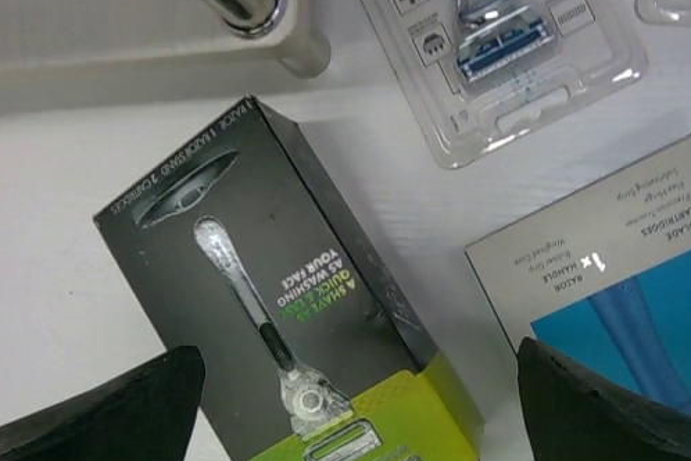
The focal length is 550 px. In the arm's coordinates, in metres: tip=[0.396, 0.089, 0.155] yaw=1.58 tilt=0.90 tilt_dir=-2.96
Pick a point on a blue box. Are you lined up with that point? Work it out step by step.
Blue box: pixel (666, 321)
Going straight down, the gripper lands at: (409, 329)
Offset right in the picture ≈ 0.102 m
Offset up in the picture ≈ 0.002 m
Picture right, in the arm's axes = (cos(yaw), sin(yaw)) = (cos(1.58), sin(1.58)) = (-0.009, 1.000)
Picture up, in the arm's axes = (-sin(yaw), cos(yaw)) = (-1.000, -0.009)
Move = offset right × picture right + offset up × picture up = 0.102 × (-0.009, 1.000) + 0.002 × (-1.000, -0.009) = (-0.003, 0.102) m
New position = tip + move = (0.396, 0.089) + (-0.003, 0.102) = (0.393, 0.191) m
Distance to move = √((-0.003)² + 0.102²) = 0.102 m
Lined up (within 0.02 m)? 0.102 ≥ 0.02, so no
